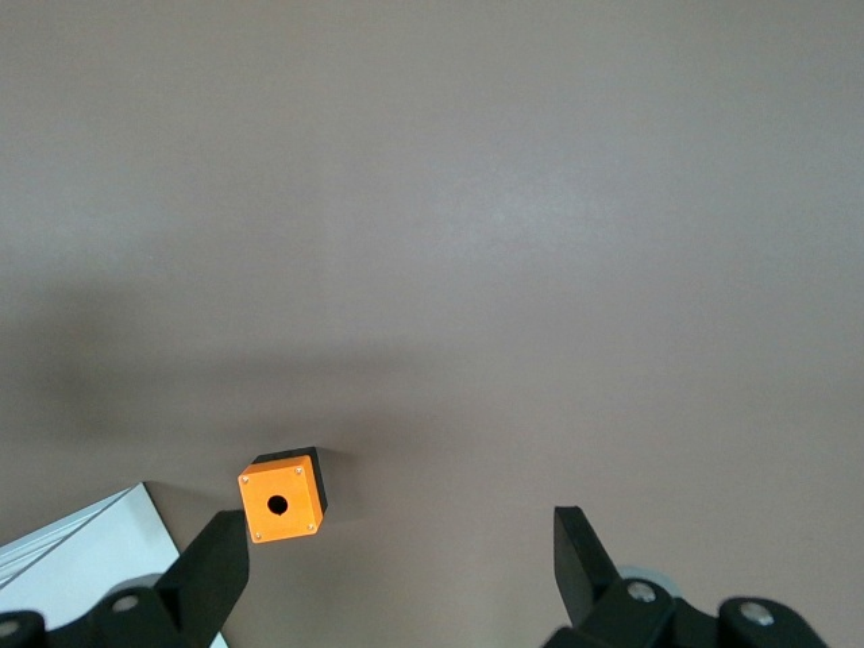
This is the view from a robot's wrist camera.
| forward reach from the fingertips to the orange box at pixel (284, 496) | 375 millimetres |
| sideways move to the orange box | 146 millimetres to the left |
